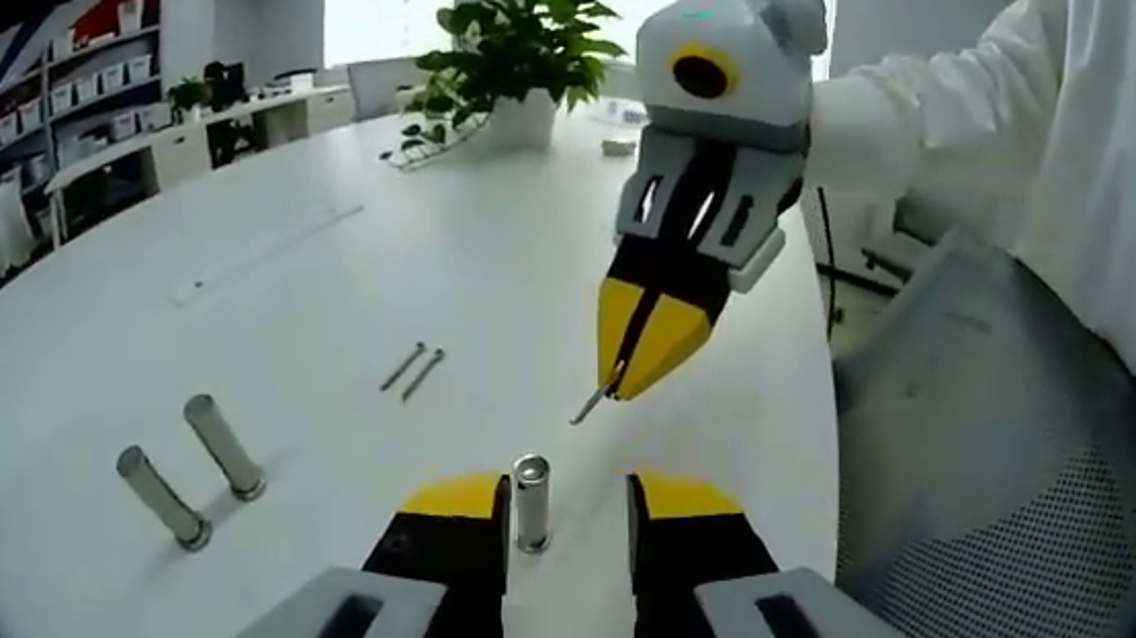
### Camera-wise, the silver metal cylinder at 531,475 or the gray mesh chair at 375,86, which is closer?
The silver metal cylinder.

